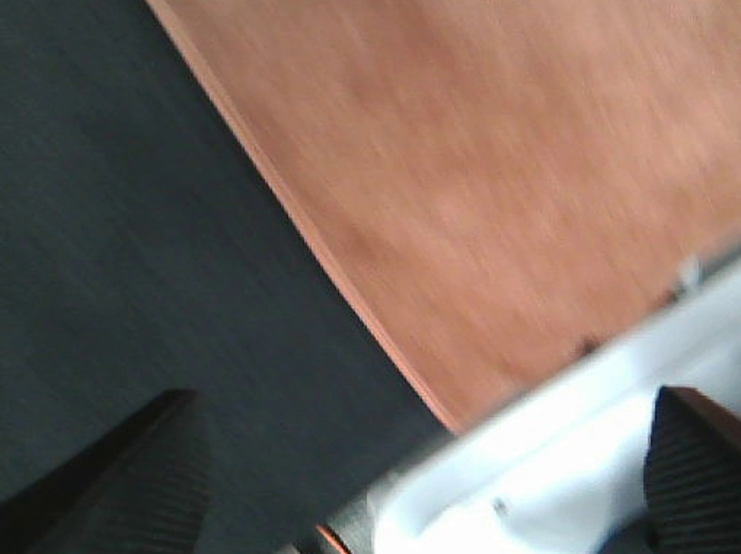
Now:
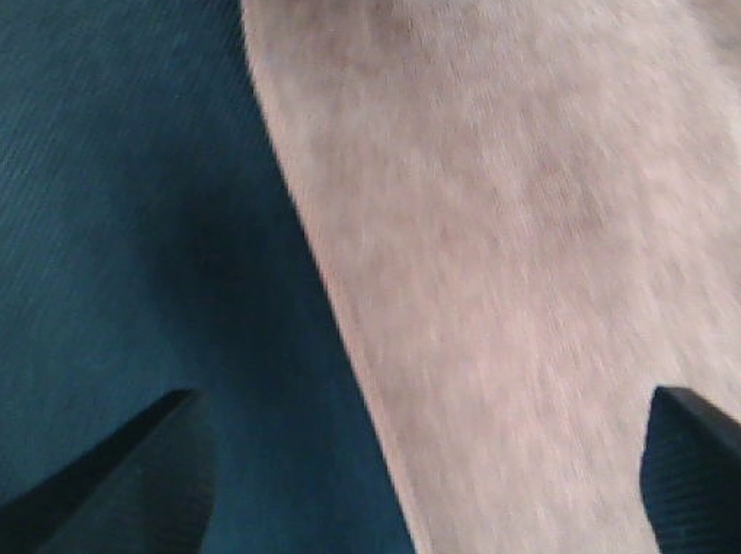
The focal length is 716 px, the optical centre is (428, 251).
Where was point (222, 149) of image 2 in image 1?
out of view
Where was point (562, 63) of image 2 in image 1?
out of view
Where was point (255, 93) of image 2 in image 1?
out of view
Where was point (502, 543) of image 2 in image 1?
out of view
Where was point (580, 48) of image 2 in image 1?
out of view
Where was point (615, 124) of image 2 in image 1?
out of view
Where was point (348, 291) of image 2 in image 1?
out of view
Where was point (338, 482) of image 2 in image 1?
out of view
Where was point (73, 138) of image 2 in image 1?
out of view
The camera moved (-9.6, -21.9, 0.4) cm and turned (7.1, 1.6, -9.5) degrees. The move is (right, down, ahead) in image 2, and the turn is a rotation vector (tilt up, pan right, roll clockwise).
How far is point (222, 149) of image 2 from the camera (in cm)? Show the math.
Same point in image 1: out of view, so can't triangulate
Depth ~ 17.6 cm
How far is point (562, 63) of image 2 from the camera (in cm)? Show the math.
Same point in image 1: out of view, so can't triangulate
Depth ~ 18.4 cm
